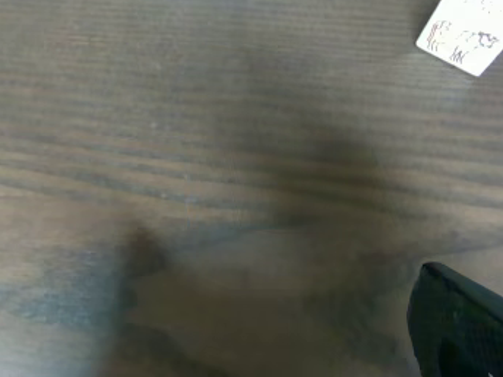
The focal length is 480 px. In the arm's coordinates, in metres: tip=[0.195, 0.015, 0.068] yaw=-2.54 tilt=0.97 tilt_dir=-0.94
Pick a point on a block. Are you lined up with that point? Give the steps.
Block: pixel (484, 6)
Going straight down, the gripper lands at: (194, 329)
Error right in the image ≈ 0.119 m
Error up in the image ≈ 0.117 m
Image right, in the arm's axes = (cos(yaw), sin(yaw)) = (cos(-2.54), sin(-2.54)) = (-0.824, -0.566)
Image up, in the arm's axes = (-sin(yaw), cos(yaw)) = (0.566, -0.824)
Move = error right × image right + error up × image up = 0.119 × (-0.824, -0.566) + 0.117 × (0.566, -0.824) = (-0.032, -0.164) m
Goal = tip + move = (0.195, 0.015) + (-0.032, -0.164) = (0.163, -0.149) m
Distance to move = √((-0.032)² + (-0.164)²) = 0.167 m
Lined up (within 0.02 m)? 0.167 ≥ 0.02, so no
